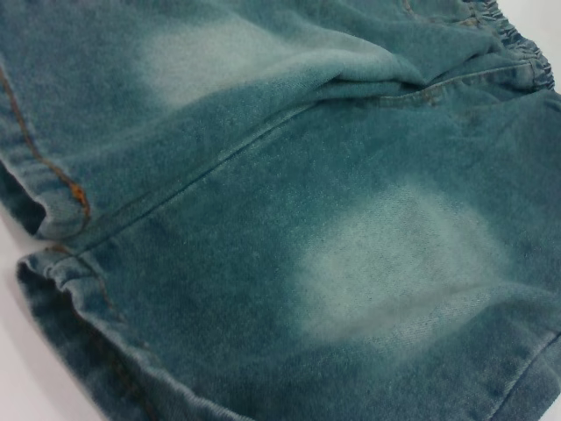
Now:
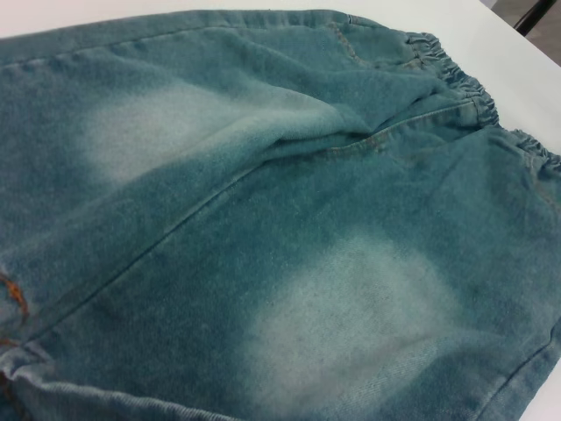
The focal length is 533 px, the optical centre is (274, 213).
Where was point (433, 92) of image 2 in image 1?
[490, 50]
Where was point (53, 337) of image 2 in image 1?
[110, 248]
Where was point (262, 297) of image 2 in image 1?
[313, 233]
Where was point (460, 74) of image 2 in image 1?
[517, 37]
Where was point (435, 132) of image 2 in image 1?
[489, 91]
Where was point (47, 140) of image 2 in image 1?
[105, 62]
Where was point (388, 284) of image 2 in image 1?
[439, 234]
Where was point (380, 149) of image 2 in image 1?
[434, 103]
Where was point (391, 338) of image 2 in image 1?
[440, 285]
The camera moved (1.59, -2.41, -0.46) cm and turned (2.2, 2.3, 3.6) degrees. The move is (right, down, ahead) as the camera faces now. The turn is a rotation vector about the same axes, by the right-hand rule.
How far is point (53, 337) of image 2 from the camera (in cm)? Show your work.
In image 1: (110, 248)
Lens distortion: small
Corrected for the turn = (110, 248) rotated by (-2.2, -2.3, -3.6) degrees = (89, 280)
Parallax in y = 280 - 337 = -57 px
Pixels from centre = 280 - 213 = 67 px
Depth = (focal length * move down - pixels from centre * move ahead) / parallax = (533 * (-2.41) - 67 * (-0.46)) / (-57) = (-1284.53 - (-30.82)) / (-57) = -1253.71 / (-57) = 22.0 cm
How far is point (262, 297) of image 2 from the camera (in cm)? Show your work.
In image 1: (313, 233)
Lens distortion: small
Corrected for the turn = (313, 233) rotated by (-2.2, -2.3, -3.6) degrees = (293, 252)
Parallax in y = 252 - 297 = -45 px
Pixels from centre = 252 - 213 = 39 px
Depth = (focal length * move down - pixels from centre * move ahead) / parallax = (533 * (-2.41) - 39 * (-0.46)) / (-45) = (-1284.53 - (-17.94)) / (-45) = -1266.59 / (-45) = 28.1 cm
